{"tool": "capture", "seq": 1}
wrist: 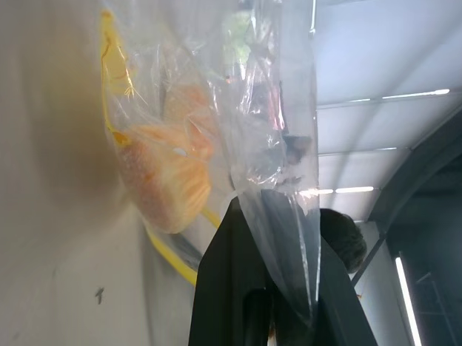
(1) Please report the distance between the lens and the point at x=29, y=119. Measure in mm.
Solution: The depth is 116 mm.
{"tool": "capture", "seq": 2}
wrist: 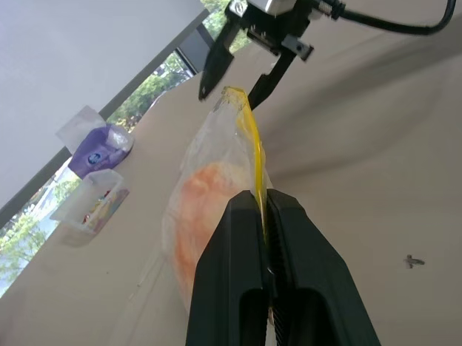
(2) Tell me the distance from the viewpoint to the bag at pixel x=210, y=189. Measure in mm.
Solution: The camera is 150 mm from the bag at pixel x=210, y=189.
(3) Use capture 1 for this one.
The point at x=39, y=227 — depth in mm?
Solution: It's about 117 mm away.
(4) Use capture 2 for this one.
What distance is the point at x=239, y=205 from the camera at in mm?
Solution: Somewhere near 83 mm.
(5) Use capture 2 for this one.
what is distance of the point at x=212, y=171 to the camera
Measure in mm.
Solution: Around 153 mm.
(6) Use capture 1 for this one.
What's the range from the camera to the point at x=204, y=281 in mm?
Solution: 61 mm from the camera.
